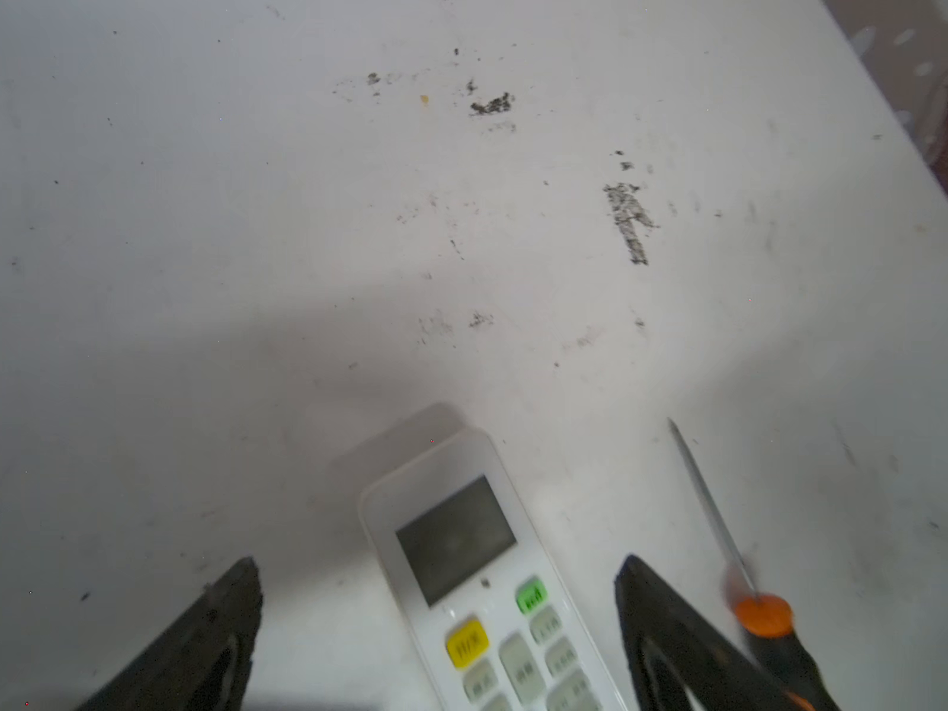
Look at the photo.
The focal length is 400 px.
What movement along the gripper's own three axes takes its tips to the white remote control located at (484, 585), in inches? 0.7 inches to the right / 1.6 inches down / 1.0 inches forward
